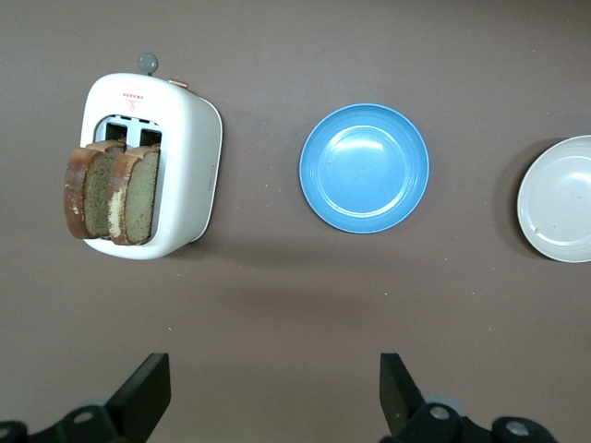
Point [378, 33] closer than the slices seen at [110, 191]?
No
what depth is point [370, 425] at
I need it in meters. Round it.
0.65 meters
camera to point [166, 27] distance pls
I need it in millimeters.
546 millimeters
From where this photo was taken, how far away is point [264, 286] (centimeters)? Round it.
61 centimeters
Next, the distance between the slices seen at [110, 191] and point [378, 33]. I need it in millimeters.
443 millimeters
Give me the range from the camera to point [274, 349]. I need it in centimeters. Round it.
63 centimeters
